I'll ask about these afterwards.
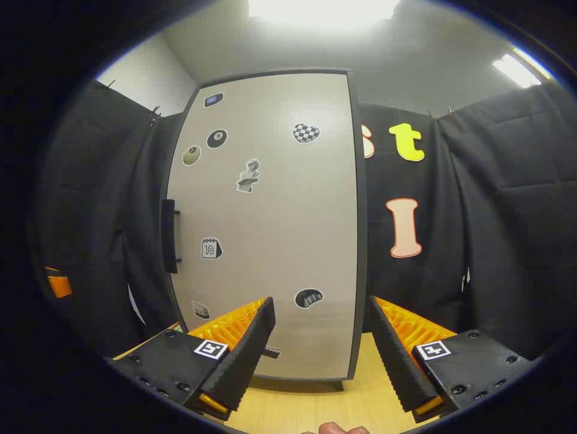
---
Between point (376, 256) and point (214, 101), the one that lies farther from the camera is point (376, 256).
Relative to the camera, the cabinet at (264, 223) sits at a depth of 0.306 m.
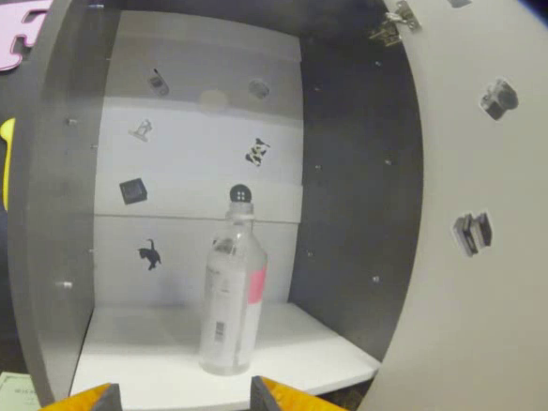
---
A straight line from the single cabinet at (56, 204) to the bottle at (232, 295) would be 0.194 m long.
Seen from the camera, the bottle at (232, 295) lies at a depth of 0.286 m.
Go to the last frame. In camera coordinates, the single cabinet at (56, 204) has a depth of 0.197 m.
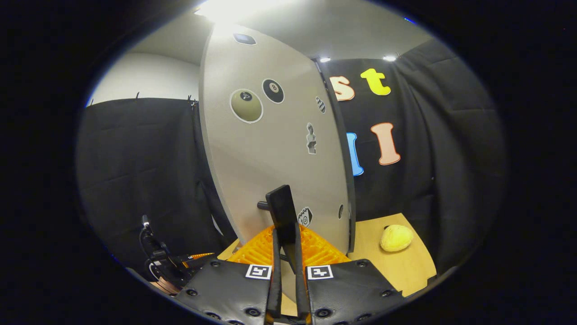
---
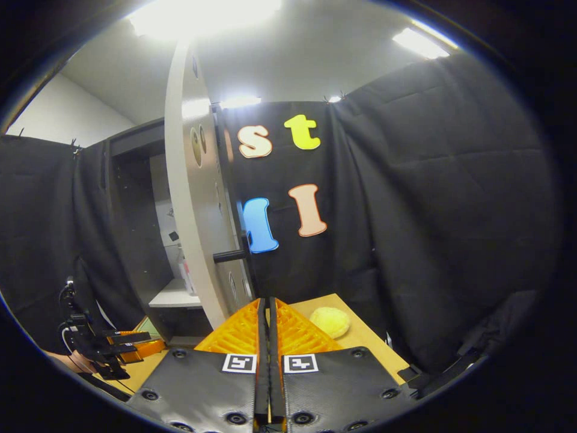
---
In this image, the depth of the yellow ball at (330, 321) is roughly 0.601 m.
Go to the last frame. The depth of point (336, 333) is 0.579 m.
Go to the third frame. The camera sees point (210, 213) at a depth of 0.902 m.
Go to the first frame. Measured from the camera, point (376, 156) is 0.937 m away.
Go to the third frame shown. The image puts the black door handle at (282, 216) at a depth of 0.123 m.
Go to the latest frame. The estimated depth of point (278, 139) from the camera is 1.076 m.
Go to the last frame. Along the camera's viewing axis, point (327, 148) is 1.146 m out.
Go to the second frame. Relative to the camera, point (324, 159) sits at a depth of 0.527 m.
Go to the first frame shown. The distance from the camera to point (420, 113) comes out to 0.831 m.
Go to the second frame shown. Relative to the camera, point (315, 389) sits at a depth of 0.278 m.
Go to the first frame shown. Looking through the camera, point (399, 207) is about 0.913 m away.
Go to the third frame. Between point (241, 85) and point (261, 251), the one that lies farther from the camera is point (241, 85).
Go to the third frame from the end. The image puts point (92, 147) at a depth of 0.359 m.
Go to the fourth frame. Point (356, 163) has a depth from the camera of 1.067 m.
